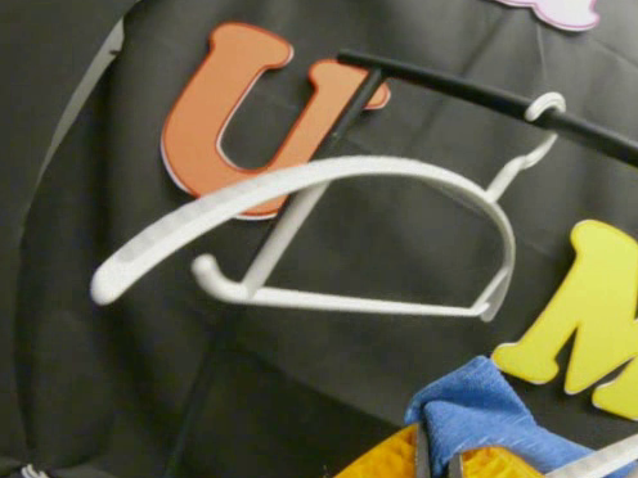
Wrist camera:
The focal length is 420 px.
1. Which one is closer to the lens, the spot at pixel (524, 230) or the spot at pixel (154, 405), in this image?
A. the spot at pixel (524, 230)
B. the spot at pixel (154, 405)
A. the spot at pixel (524, 230)
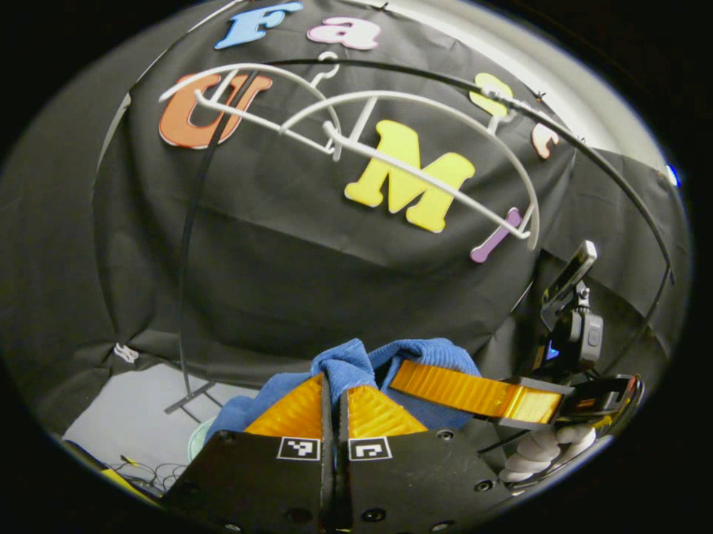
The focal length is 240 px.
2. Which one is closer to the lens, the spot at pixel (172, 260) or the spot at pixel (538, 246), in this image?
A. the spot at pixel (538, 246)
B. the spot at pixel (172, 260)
B. the spot at pixel (172, 260)
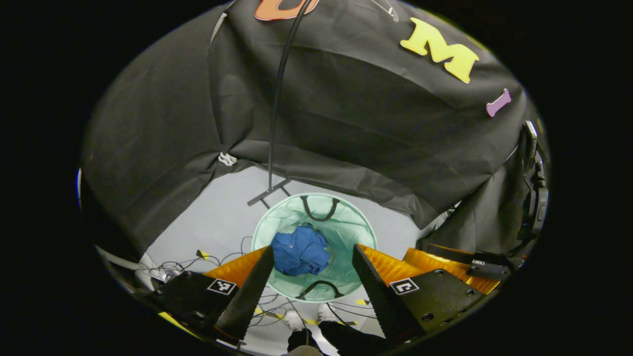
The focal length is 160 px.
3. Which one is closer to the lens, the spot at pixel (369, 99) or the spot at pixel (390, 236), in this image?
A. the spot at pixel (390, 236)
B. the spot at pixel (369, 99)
B. the spot at pixel (369, 99)
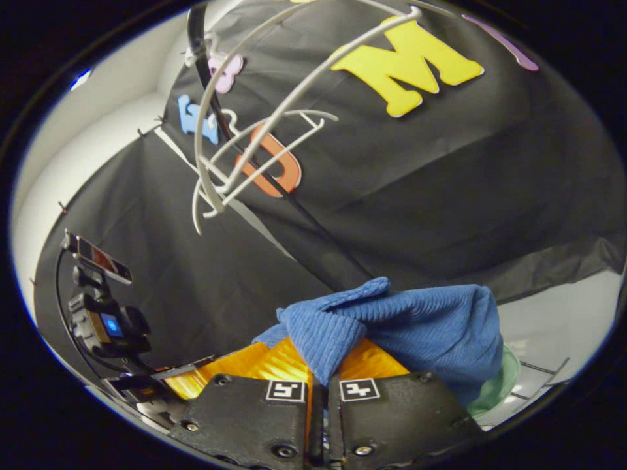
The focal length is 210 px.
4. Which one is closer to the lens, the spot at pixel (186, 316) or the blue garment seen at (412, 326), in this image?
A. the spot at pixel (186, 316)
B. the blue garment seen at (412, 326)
B. the blue garment seen at (412, 326)
